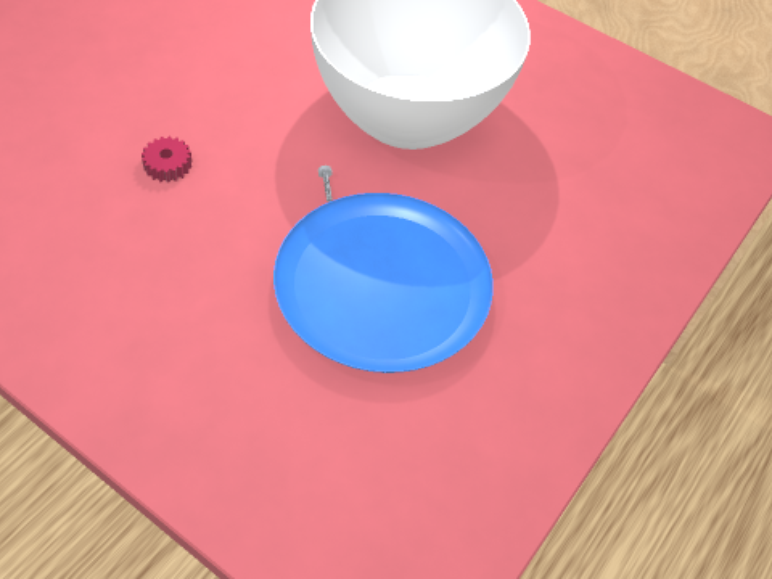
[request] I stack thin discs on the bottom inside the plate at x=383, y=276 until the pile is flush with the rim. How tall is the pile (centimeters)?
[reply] about 1.2 cm
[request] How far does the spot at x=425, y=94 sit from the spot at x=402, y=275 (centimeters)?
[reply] about 25.5 cm
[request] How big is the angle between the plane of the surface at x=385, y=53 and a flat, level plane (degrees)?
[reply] about 54°
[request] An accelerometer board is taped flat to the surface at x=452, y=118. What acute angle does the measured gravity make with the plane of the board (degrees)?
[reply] about 13°
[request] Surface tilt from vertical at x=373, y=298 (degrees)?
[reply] about 90°
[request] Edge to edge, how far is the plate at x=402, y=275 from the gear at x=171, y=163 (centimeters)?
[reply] about 13.7 cm
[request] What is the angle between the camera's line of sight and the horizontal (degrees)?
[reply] about 55°
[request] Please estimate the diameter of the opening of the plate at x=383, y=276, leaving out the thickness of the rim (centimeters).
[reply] about 20.5 cm
